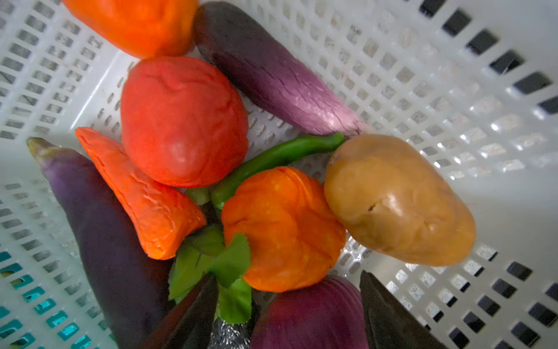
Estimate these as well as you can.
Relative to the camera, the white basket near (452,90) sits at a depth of 87 millimetres.
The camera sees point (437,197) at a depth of 90 millimetres.
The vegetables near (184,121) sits 100 millimetres from the camera.
